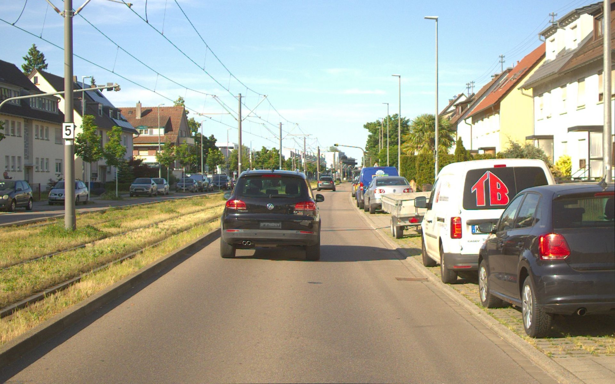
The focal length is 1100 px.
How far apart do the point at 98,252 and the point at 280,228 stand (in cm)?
375

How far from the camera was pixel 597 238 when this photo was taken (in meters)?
9.96

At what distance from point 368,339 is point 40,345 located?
3205 millimetres

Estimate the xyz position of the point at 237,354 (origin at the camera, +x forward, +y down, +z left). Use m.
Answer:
(9.67, 1.46, 0.60)

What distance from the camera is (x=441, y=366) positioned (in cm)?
923

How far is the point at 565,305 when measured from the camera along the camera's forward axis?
9.94m

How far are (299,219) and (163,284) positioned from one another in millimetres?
4215

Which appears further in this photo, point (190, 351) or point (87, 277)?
point (87, 277)

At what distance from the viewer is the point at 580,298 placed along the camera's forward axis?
9927 millimetres

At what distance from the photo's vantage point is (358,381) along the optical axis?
8.54 meters

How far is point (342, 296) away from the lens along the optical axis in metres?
14.5

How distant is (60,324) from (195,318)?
1775 mm

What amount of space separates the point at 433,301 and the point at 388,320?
2004mm

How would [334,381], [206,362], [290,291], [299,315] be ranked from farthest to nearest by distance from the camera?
[290,291] → [299,315] → [206,362] → [334,381]

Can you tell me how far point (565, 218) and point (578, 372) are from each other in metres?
1.89

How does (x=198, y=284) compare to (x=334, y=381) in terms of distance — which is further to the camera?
(x=198, y=284)

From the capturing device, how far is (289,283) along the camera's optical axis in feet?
53.2

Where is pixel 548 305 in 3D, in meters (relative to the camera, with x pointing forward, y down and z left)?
(10.04, 1.07, -2.23)

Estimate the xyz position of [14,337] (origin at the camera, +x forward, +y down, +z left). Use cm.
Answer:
(1011, 136, 268)

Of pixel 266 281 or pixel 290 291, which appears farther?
pixel 266 281

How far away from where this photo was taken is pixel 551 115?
5800cm

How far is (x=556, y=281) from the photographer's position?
33.1 feet

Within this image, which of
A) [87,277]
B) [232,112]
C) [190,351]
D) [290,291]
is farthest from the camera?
[232,112]
